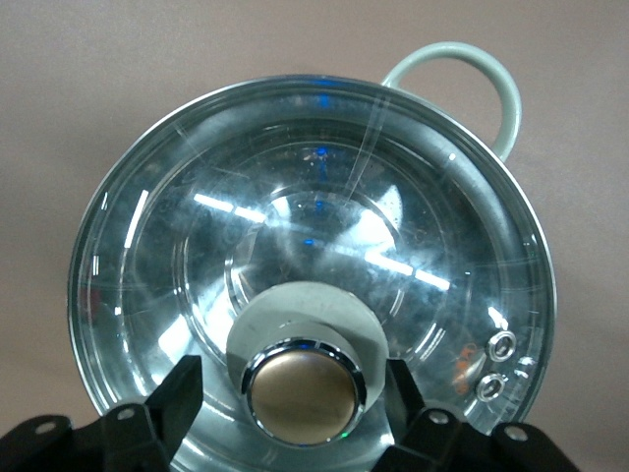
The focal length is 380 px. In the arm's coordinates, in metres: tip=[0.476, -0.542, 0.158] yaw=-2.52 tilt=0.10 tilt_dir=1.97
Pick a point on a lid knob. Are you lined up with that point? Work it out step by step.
Lid knob: pixel (303, 390)
Going straight down, the gripper lands at: (293, 384)
Gap right in the picture ≈ 0.006 m
Gap up in the picture ≈ 0.015 m
Picture right, in the arm's axes = (cos(yaw), sin(yaw)) = (cos(-2.52), sin(-2.52)) = (-0.813, -0.582)
Picture up, in the arm's axes = (-sin(yaw), cos(yaw)) = (0.582, -0.813)
Move = gap right × picture right + gap up × picture up = 0.006 × (-0.813, -0.582) + 0.015 × (0.582, -0.813) = (0.004, -0.016) m
New position = tip + move = (0.476, -0.542) + (0.004, -0.016) = (0.480, -0.558) m
Length of the move = √(0.004² + (-0.016)²) = 0.016 m
Lined up (within 0.02 m)? 0.016 < 0.02, so yes
